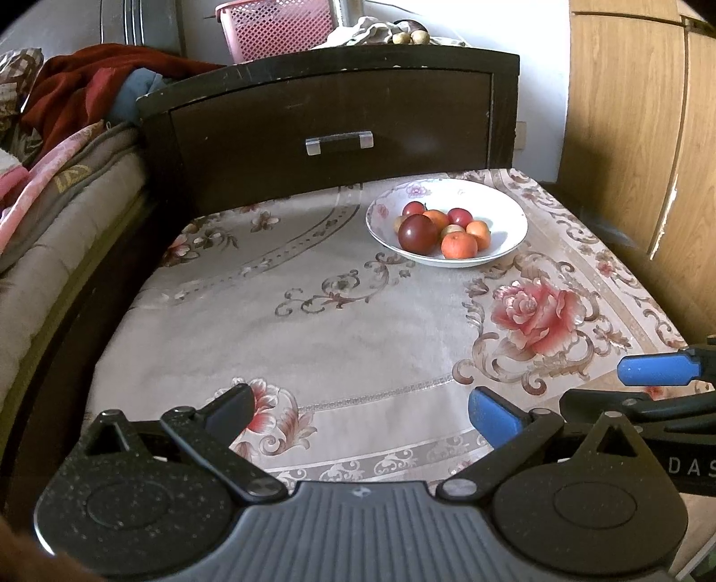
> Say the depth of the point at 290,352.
~26.0 cm.
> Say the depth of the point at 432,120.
~38.2 cm.
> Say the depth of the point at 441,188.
~38.6 cm.
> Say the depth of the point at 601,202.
~66.7 cm.
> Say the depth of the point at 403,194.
~38.3 cm.
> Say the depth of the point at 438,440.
~19.7 cm.
